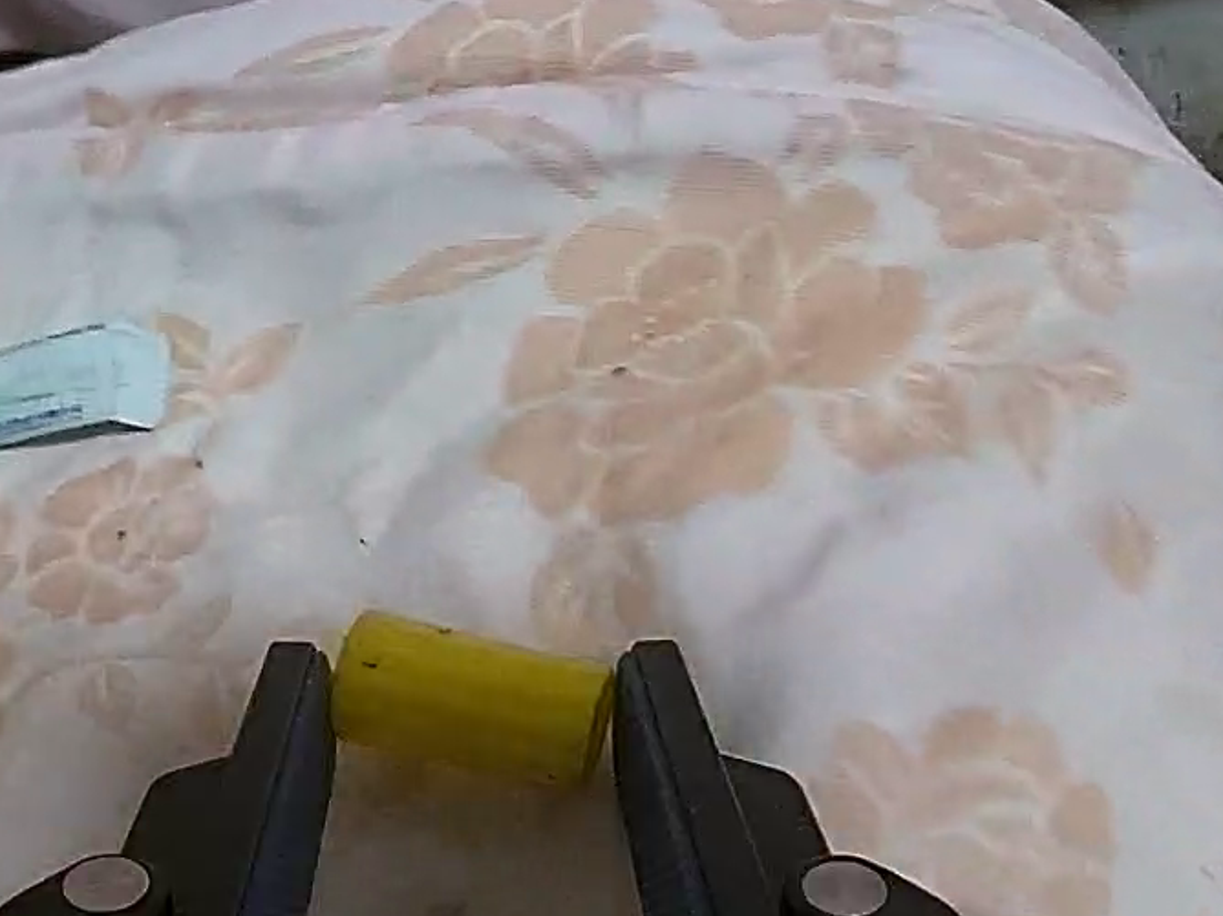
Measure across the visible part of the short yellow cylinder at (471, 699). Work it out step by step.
Actual size: about 1.5 cm
Edge pixels: (456, 772), (484, 638)
Size in the image = sqrt((484 - 456)^2 + (772 - 638)^2) = 137 px
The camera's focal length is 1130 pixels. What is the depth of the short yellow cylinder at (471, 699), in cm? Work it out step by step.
Depth = focal length * actual size / size in the image = 1130 * 1.5 / 137 = 12.4 cm
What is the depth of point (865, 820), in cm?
10.7
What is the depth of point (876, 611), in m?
0.124
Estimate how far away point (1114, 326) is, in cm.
14.5
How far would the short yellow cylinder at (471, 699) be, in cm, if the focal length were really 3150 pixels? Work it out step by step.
Depth = focal length * actual size / size in the image = 3150 * 1.5 / 137 = 34.5 cm
